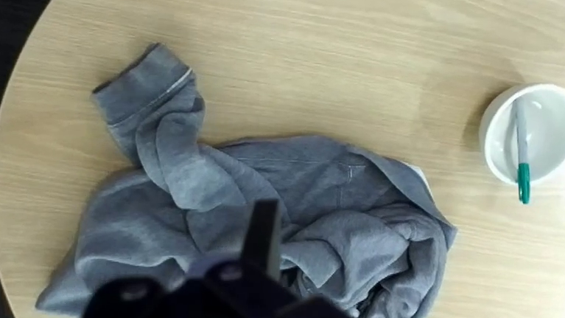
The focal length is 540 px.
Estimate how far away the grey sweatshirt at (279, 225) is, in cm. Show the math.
Actual size ≈ 41.0 cm
Opposite edges: (107, 179), (443, 270)
Size in the image = sqrt((443 - 107)^2 + (270 - 179)^2) = 348 px
Distance from the camera = focal length * actual size / size in the image = 540 * 41.0 / 348 = 63.6 cm
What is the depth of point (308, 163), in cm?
65.7
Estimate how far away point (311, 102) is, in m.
0.640
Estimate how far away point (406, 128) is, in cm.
68.1
